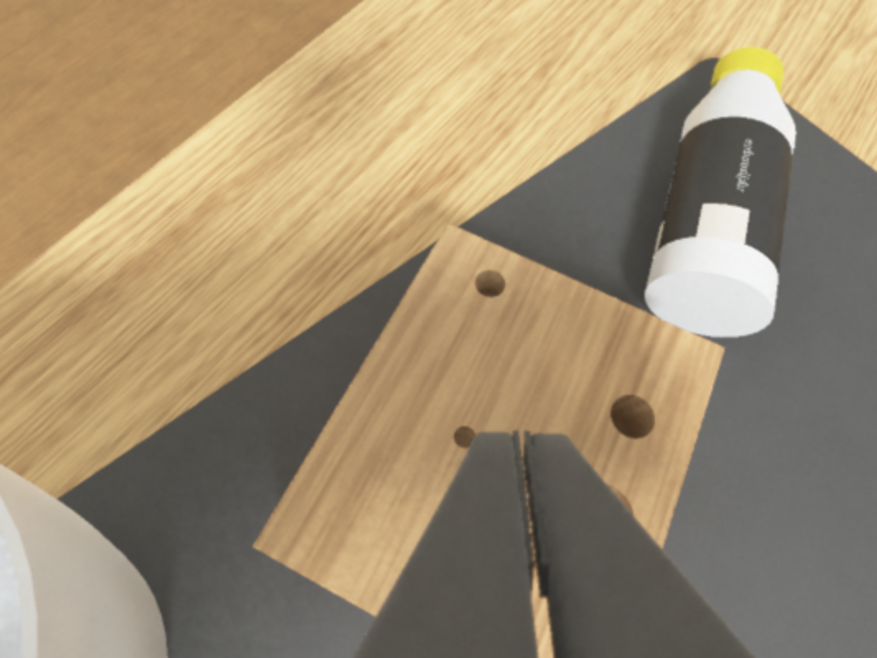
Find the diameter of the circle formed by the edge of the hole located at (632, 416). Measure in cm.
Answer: 1.3 cm
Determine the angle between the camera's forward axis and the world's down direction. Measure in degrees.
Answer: 24°
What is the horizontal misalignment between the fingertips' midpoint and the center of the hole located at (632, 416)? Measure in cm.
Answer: 4.8 cm
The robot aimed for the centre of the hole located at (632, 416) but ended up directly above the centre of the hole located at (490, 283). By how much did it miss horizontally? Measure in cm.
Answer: 5.8 cm
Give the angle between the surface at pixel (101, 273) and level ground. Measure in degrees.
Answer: 0°
